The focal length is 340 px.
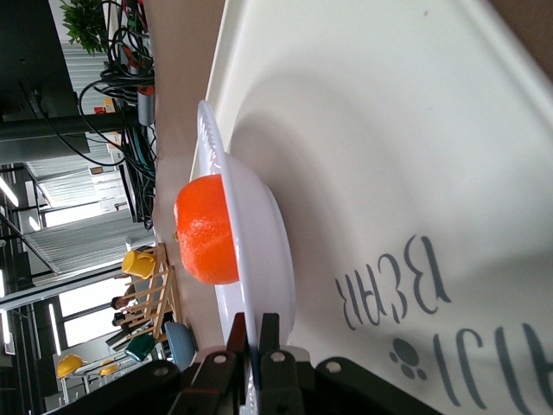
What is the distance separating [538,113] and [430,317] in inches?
3.38

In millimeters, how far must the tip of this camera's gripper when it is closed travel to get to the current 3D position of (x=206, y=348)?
565

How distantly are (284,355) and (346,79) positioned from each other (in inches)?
4.58

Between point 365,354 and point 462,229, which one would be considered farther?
point 365,354

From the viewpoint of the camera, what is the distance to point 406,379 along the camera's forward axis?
15.8 centimetres

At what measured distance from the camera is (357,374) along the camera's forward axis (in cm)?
10.5

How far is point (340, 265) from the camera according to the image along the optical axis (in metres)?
0.186

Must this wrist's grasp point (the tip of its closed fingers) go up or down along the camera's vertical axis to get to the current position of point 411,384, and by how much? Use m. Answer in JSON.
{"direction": "down", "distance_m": 0.022}

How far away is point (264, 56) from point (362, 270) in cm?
14.0

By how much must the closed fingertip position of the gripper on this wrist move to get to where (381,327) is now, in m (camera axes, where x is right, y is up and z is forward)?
(0.062, 0.001, 0.002)

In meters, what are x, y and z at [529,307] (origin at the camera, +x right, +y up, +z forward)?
(0.076, -0.030, 0.101)

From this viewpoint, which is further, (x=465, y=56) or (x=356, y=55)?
(x=356, y=55)

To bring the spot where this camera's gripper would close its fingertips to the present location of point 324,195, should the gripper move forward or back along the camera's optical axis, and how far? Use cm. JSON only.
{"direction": "forward", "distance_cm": 2.1}

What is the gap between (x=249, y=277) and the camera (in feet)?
0.469

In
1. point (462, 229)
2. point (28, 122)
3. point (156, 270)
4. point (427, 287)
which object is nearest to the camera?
point (462, 229)

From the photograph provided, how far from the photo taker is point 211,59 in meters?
0.302

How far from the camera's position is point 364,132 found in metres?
0.146

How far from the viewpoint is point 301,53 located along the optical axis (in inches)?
6.75

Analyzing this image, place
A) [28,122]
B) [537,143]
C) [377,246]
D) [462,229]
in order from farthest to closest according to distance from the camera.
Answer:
[28,122] → [377,246] → [462,229] → [537,143]

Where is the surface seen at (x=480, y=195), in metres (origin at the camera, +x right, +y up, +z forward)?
(0.064, 0.004, 0.106)

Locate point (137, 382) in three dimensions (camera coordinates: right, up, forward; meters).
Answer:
(-0.044, -0.054, 0.103)

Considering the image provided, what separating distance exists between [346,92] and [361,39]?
0.073 feet

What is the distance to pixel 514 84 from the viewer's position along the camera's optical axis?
0.292 feet

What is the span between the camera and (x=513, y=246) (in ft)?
0.330

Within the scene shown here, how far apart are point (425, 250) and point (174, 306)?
95.2cm

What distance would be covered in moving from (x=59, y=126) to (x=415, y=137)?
86.7 centimetres

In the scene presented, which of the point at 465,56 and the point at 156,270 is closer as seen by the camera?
the point at 465,56
